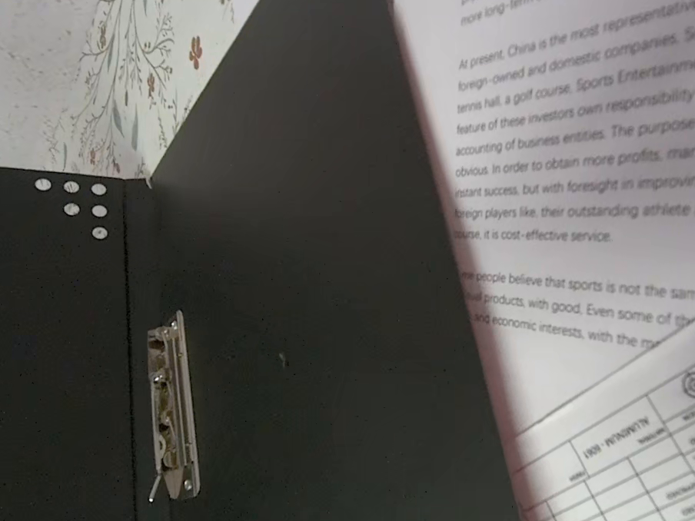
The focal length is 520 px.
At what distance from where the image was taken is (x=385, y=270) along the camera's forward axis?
19.0cm

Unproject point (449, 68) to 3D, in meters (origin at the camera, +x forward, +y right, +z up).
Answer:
(0.173, 0.035, 0.058)

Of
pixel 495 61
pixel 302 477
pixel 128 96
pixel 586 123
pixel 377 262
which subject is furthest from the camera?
pixel 128 96

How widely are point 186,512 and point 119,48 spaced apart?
318mm

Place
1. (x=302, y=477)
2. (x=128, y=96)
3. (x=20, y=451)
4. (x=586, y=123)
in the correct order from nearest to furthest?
(x=586, y=123) → (x=302, y=477) → (x=20, y=451) → (x=128, y=96)

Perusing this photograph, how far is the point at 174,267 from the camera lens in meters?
0.328

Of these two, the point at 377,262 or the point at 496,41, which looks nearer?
the point at 496,41

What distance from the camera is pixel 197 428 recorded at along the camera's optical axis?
30.6 centimetres

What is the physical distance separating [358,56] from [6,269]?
9.25 inches

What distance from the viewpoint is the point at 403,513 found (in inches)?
7.00

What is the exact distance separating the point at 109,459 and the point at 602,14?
31.8cm

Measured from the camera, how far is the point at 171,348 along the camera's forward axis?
0.333 meters

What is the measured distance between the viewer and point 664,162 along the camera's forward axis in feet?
0.395

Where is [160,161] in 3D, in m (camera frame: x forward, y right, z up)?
(0.378, -0.121, 0.059)

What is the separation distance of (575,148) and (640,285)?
0.040 m

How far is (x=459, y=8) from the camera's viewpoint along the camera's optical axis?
170mm

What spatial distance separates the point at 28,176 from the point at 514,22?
0.296 metres

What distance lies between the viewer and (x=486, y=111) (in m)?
0.161

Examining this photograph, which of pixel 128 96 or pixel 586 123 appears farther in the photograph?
pixel 128 96

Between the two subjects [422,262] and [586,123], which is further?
[422,262]

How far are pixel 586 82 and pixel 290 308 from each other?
5.59 inches

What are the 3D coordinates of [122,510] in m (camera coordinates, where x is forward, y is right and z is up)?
(0.308, -0.127, -0.136)

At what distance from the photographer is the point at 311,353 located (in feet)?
0.707
